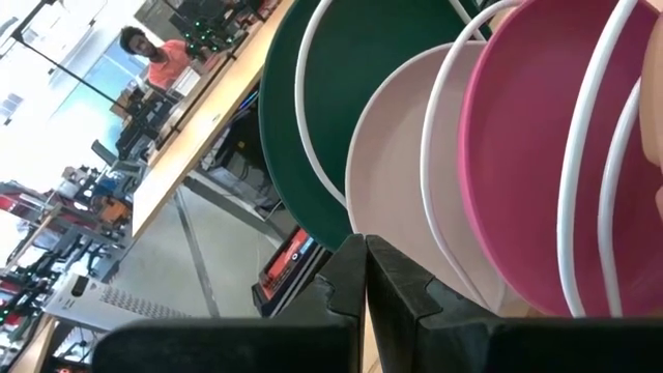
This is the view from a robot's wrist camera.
In the robot's wrist image, does the tool tip move up or down to aim at the large dark green plate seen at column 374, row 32? -> up
Compute the lateral displacement of the large dark green plate from the center of the fingertips. Report lengths in centimeters. -> right: 1.8
How far forward is the large dark green plate, measured from the fingertips along where the gripper points? Report lengths in centimeters. Leave out the unit. -> 16.7
